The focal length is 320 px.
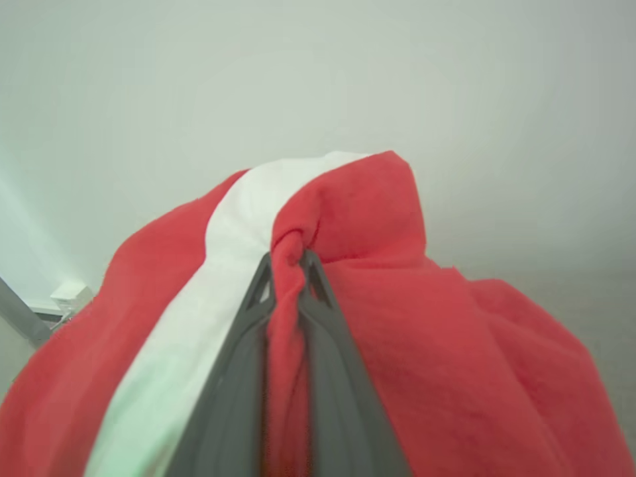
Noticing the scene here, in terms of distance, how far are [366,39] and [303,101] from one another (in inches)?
3.72

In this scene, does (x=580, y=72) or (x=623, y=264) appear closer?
(x=580, y=72)

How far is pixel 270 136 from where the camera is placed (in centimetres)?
43.1

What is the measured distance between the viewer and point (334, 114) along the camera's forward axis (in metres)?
0.40

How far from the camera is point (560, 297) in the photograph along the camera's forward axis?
0.47 m

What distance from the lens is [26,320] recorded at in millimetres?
604

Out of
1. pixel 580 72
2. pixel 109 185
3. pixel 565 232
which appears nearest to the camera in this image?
pixel 580 72

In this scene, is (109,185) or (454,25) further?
(109,185)

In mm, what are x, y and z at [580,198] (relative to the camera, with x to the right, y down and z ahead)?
(304, -46, 398)

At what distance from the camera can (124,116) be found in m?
0.46

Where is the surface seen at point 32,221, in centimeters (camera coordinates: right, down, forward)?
(-61.4, -3.9, 62.4)

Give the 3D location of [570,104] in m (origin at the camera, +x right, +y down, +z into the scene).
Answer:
(0.260, -0.138, 0.353)

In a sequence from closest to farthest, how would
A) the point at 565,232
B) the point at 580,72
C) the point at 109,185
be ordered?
the point at 580,72 < the point at 565,232 < the point at 109,185

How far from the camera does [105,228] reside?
23.11 inches

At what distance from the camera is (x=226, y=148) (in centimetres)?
45.3

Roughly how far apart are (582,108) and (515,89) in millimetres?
70

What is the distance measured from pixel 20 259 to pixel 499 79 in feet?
3.11

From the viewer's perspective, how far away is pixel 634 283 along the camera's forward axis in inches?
17.23

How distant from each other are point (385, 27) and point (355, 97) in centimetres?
7.3

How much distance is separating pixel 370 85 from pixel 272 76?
117 millimetres

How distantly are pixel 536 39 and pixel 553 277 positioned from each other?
0.972 feet

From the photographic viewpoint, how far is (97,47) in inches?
16.26

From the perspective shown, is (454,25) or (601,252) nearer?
(454,25)
